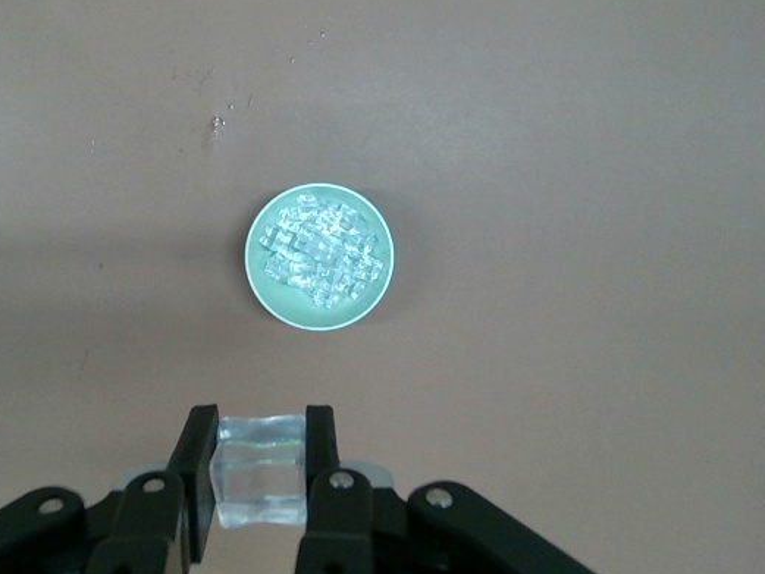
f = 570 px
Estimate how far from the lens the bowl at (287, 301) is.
About 54.8 centimeters.
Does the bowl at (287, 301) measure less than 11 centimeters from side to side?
no
